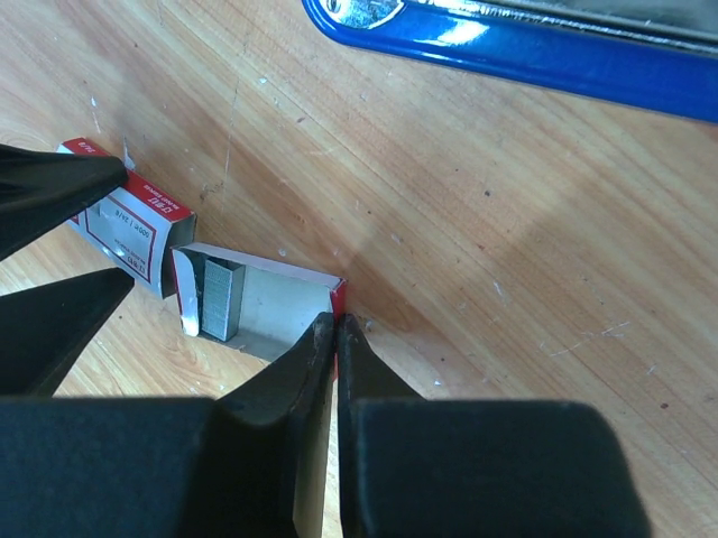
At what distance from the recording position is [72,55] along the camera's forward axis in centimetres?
17.3

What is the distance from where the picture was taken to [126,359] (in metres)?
0.237

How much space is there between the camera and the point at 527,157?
0.348ft

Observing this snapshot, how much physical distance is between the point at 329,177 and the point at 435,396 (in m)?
0.079

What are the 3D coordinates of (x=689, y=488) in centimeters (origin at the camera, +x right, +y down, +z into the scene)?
(8.9, 5.9, 11.5)

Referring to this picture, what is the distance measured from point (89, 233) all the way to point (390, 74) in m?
0.149

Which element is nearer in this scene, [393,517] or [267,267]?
[393,517]

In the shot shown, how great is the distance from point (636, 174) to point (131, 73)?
0.549 ft

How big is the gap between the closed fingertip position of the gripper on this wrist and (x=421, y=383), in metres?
0.035

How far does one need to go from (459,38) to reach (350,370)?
77 millimetres

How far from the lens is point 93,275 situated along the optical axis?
0.643 feet

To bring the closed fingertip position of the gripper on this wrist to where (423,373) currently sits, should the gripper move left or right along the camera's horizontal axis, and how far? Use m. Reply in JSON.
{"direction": "right", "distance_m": 0.029}

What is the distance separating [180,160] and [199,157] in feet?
0.036

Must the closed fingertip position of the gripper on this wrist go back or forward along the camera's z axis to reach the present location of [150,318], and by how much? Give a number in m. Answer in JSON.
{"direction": "forward", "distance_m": 0.063}

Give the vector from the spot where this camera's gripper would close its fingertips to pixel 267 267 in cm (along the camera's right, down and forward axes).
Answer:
(-2.5, -1.9, 0.5)

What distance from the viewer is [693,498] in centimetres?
11.6

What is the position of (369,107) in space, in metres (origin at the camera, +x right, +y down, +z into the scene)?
(0.004, -0.044, 0.121)

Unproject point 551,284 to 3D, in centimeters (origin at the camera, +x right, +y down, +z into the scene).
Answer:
(5.1, 0.5, 11.4)

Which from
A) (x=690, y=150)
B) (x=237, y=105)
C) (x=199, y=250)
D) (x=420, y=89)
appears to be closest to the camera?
(x=690, y=150)

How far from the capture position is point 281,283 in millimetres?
156

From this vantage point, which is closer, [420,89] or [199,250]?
[420,89]

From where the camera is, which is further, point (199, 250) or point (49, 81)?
point (49, 81)

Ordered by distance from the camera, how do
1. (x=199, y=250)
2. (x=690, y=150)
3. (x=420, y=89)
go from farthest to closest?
(x=199, y=250), (x=420, y=89), (x=690, y=150)

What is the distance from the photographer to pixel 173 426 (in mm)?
32

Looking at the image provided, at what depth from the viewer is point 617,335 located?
0.110 meters

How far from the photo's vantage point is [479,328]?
0.422 feet
